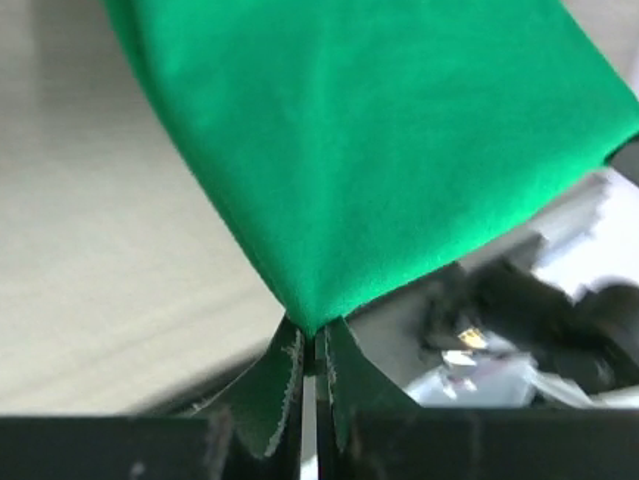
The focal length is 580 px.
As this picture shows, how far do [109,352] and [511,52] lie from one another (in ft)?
0.663

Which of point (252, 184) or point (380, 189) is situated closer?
point (252, 184)

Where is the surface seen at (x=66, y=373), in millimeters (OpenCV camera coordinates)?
(-96, 51, 219)

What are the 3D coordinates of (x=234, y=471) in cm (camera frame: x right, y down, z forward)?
(-0.6, 1.6, 3.9)

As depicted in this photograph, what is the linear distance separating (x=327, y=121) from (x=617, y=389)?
364 millimetres

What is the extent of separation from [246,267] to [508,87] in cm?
13.9

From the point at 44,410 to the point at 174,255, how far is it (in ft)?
0.249

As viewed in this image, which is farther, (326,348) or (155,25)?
(155,25)

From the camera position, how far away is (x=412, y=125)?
19.1 centimetres

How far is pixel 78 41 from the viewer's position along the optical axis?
0.570ft

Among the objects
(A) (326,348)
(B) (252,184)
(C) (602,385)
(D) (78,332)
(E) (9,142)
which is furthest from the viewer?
(C) (602,385)

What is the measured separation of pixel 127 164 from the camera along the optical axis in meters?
0.203

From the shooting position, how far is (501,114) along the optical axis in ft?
0.702

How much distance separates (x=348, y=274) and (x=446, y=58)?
10.9cm

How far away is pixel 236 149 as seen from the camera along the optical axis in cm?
15.4

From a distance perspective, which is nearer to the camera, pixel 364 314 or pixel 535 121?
pixel 535 121

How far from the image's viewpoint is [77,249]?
0.202m

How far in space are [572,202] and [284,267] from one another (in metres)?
0.567

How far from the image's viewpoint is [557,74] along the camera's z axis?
0.779ft

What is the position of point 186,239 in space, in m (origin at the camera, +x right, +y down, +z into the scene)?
(-0.054, 0.000, 0.237)

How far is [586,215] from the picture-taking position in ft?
2.300

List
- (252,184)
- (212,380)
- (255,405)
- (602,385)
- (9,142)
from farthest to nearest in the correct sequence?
1. (602,385)
2. (212,380)
3. (9,142)
4. (252,184)
5. (255,405)

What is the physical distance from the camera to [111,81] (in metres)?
0.186
